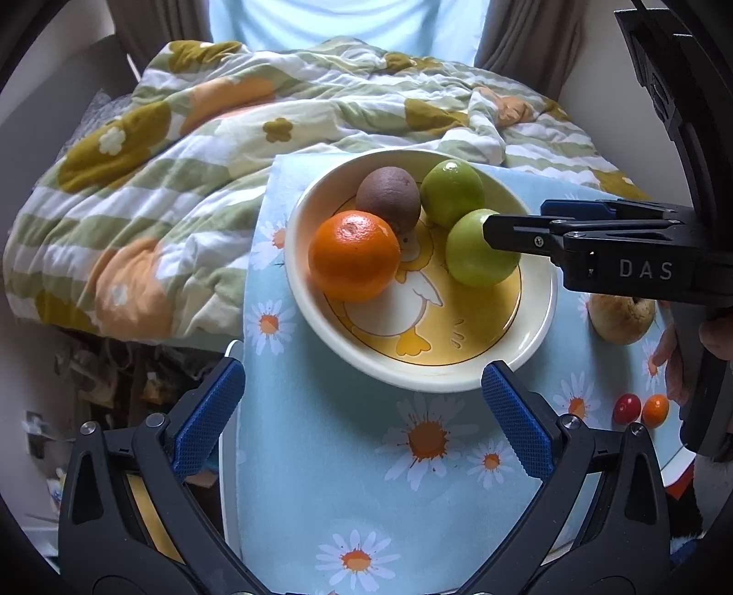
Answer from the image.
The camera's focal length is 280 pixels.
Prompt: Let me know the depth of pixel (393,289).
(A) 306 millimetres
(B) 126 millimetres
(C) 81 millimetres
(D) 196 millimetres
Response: D

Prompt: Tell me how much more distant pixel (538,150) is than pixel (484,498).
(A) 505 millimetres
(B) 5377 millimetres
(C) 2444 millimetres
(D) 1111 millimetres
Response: A

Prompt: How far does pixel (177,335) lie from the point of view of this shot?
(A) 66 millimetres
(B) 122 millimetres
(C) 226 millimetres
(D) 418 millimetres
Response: D

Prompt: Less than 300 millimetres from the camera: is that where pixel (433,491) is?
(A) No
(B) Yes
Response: B

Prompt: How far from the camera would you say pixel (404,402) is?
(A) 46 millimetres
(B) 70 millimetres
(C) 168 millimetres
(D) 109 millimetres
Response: C

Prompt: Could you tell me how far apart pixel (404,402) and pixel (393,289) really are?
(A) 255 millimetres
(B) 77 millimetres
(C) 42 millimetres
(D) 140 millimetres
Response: B

